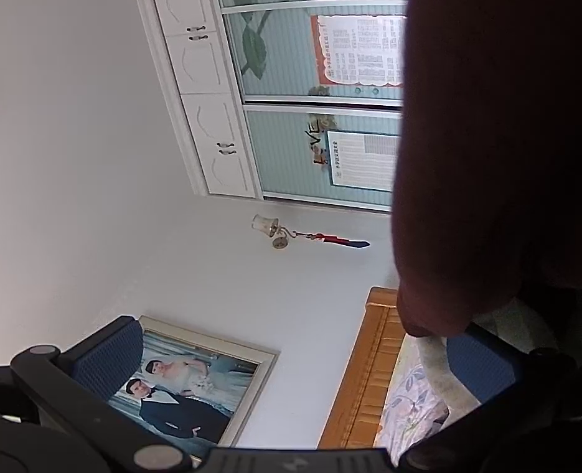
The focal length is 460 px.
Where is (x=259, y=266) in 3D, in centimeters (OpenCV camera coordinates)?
(-19.5, 18.2, 286.4)

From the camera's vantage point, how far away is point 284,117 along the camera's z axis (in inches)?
112.30

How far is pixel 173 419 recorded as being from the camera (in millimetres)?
2173

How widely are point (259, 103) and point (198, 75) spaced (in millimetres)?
438

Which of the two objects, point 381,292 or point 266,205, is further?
point 266,205

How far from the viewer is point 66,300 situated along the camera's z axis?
2.431m

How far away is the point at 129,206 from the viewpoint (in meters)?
2.821

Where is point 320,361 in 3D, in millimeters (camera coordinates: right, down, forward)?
(150, 636, 2304)

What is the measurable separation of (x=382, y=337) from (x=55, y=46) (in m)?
2.206

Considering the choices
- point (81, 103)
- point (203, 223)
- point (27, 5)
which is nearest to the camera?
point (27, 5)

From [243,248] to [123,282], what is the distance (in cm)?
81.2

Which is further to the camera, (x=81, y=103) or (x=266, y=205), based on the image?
(x=266, y=205)

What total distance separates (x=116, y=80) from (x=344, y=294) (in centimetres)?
182.1

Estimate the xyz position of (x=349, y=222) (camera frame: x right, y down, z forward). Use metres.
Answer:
(0.381, -0.091, 3.026)

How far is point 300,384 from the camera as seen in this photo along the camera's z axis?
7.302ft

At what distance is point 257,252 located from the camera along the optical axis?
9.646 ft

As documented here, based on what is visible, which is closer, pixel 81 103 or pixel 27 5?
pixel 27 5

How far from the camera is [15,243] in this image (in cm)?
206.2

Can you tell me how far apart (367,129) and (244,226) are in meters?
1.054

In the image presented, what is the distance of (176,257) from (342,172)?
3.991 feet

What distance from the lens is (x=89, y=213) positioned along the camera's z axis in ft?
8.258

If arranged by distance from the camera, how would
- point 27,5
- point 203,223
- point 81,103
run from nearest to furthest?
point 27,5, point 81,103, point 203,223

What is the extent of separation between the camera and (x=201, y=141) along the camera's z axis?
3.155 metres
